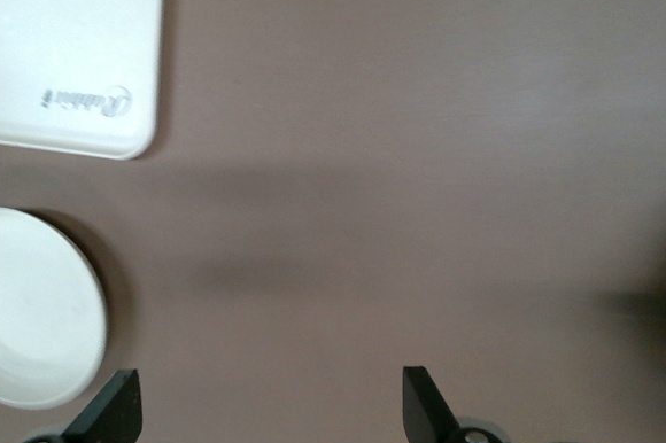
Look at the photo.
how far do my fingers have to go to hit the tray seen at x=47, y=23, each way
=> 8.0in to the left, 7.7in up, 9.3in forward
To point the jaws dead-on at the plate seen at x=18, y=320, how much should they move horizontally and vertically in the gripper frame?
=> 10.6in to the left, 3.1in down
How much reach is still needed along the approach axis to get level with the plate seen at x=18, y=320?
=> 10.8in
